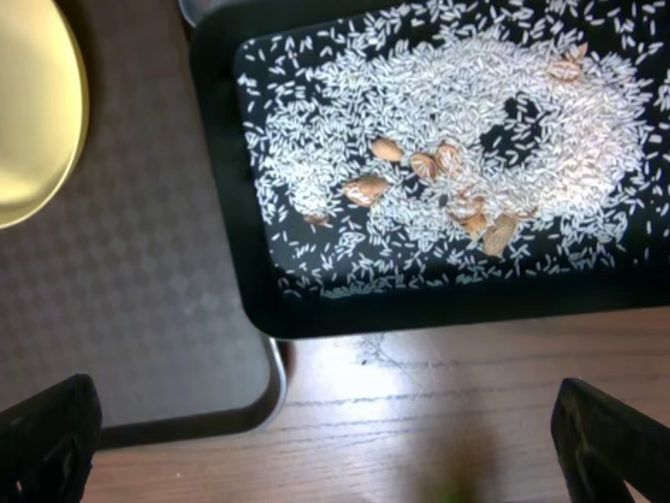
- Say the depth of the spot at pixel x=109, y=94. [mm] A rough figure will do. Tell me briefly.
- Estimated at 287 millimeters.
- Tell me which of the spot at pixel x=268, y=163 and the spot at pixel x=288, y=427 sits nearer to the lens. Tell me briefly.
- The spot at pixel x=268, y=163 is closer.
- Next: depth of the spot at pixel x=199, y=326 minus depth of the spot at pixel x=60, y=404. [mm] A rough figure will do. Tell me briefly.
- 243 millimeters more distance.
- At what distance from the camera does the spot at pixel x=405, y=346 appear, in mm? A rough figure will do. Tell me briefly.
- It's about 309 millimeters away.
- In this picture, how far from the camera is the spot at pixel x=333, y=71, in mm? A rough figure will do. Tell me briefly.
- About 266 millimeters from the camera.
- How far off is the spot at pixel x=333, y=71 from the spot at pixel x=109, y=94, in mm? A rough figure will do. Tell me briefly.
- Approximately 145 millimeters.
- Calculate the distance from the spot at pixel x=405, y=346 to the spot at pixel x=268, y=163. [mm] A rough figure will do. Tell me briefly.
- Best guess: 149 millimeters.
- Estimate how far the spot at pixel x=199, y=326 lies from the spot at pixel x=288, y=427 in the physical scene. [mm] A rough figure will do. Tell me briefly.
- Looks like 99 millimeters.
